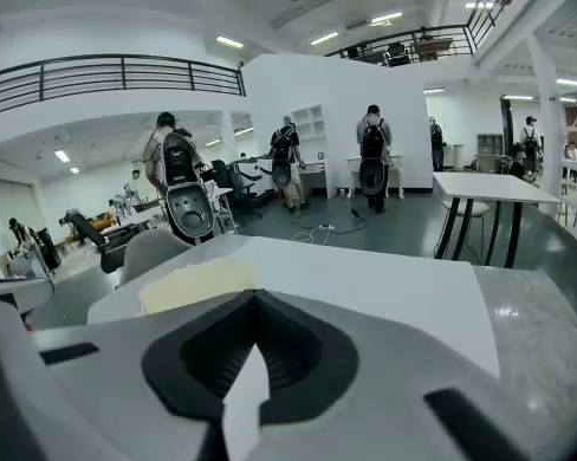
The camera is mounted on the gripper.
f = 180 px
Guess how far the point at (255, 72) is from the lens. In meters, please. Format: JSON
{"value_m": 3.55}

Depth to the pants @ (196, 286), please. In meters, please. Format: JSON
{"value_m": 0.45}

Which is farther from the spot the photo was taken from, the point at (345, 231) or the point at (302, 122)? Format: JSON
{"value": "point at (302, 122)"}

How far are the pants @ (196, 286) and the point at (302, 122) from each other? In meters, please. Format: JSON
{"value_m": 4.06}

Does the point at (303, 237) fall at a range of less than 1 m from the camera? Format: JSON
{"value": false}

